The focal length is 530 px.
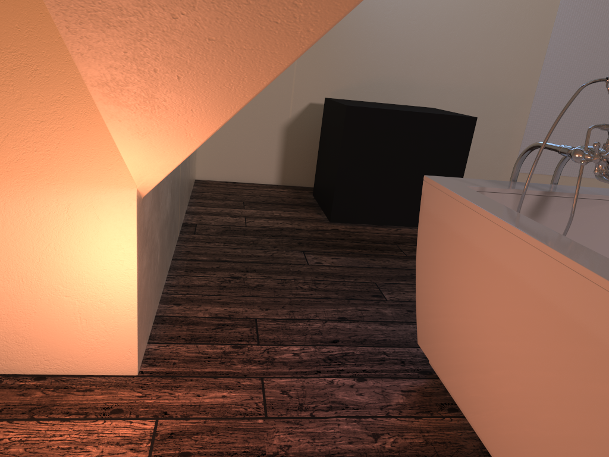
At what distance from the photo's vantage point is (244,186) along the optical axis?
14.3 feet

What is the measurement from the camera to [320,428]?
59.4 inches

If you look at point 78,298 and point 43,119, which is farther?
point 78,298

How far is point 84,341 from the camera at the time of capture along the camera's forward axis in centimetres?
158

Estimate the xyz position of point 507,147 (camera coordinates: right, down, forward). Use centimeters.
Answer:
(181, -91, 470)

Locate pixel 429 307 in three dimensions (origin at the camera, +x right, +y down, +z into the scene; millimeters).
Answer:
(403, 187, 1706)

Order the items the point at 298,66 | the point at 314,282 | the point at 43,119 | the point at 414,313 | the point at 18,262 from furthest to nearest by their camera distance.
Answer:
the point at 298,66
the point at 314,282
the point at 414,313
the point at 18,262
the point at 43,119

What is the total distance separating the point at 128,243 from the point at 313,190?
121 inches

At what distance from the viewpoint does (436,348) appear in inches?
65.5

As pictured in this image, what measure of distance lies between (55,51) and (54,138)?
0.21 metres

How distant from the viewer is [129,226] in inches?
57.4

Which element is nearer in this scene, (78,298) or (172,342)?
(78,298)

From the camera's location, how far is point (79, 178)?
1390 millimetres

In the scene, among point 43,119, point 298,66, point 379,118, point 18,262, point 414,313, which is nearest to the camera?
point 43,119

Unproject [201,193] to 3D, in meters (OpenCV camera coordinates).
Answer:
(-0.78, -0.42, 3.98)

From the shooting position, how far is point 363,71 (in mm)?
4310

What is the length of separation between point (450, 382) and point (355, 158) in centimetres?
209

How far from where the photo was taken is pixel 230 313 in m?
2.12

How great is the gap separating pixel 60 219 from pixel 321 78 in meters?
3.25

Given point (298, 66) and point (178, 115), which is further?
point (298, 66)

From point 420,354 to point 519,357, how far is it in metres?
0.80

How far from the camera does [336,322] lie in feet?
7.03

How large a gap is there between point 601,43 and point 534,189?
364cm
